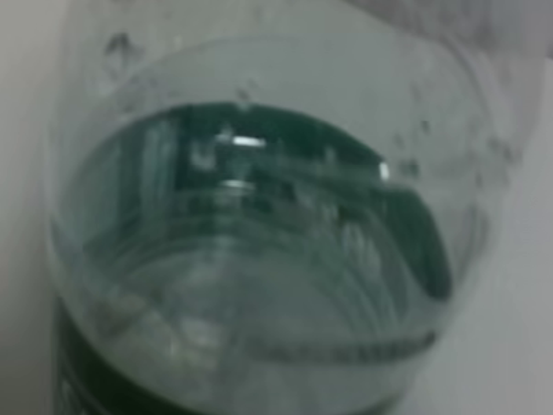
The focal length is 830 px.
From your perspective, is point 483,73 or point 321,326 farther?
point 483,73

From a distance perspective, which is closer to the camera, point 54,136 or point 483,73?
point 54,136

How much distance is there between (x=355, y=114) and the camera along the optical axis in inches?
10.32

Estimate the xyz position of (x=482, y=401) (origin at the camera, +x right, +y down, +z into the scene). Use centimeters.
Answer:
(5.0, 4.7, 20.5)

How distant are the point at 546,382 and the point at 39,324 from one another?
0.126m

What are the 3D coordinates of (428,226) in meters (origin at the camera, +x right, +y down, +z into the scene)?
(0.043, 0.005, 0.238)

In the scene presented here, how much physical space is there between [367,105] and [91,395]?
172 mm

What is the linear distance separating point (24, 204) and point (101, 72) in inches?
2.19

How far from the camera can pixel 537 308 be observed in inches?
9.00

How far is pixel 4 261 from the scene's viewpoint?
204 millimetres

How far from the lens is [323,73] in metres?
0.270

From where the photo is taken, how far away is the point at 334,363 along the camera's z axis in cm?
19.8

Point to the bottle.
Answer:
(274, 268)

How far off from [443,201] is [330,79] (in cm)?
5.6

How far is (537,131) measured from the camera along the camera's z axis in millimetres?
282

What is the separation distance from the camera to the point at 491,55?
11.69 inches

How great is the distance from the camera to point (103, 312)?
110 millimetres

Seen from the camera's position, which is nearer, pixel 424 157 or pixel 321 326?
pixel 321 326
